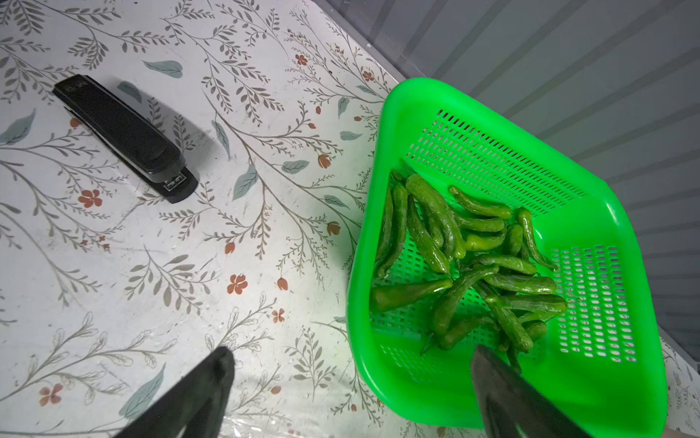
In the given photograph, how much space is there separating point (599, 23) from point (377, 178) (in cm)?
29.3

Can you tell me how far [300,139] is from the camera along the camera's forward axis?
27.5 cm

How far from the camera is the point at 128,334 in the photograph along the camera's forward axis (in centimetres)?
18.3

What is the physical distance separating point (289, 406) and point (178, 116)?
10.50 inches

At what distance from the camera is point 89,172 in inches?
7.77

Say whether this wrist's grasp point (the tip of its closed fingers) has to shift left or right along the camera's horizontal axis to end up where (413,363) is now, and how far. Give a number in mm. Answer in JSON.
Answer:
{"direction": "right", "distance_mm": 56}

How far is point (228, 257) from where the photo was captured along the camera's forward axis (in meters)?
0.220

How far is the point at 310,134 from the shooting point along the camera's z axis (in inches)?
11.07

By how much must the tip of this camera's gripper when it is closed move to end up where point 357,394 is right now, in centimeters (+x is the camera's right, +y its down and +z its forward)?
(0.8, 10.6, 13.7)

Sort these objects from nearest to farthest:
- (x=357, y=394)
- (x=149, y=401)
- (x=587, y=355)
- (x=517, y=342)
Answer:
(x=149, y=401) → (x=357, y=394) → (x=517, y=342) → (x=587, y=355)

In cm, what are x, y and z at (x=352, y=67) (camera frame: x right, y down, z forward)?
(0.4, -19.0, 33.0)

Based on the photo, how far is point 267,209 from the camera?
9.55 inches

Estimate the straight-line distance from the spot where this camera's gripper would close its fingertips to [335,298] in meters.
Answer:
0.155

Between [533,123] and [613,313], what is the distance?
0.249 metres

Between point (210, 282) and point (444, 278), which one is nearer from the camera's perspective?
point (210, 282)

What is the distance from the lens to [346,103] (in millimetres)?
312

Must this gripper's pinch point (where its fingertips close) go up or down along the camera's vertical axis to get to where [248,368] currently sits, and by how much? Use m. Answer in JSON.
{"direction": "down", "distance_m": 0.067}

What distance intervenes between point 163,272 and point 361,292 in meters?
0.166

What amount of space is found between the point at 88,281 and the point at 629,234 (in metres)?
0.567

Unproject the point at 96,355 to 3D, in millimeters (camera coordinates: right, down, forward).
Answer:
(-180, 91, 173)

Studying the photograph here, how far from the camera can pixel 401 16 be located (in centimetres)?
33.5

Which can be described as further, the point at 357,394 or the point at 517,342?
the point at 517,342

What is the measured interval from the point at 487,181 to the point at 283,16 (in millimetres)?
329

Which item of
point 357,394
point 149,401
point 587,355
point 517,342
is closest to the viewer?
point 149,401

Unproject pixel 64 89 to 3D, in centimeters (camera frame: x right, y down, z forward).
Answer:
(-20.7, -8.8, 17.8)

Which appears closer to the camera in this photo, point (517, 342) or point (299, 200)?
point (299, 200)

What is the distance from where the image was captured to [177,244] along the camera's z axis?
20.7 centimetres
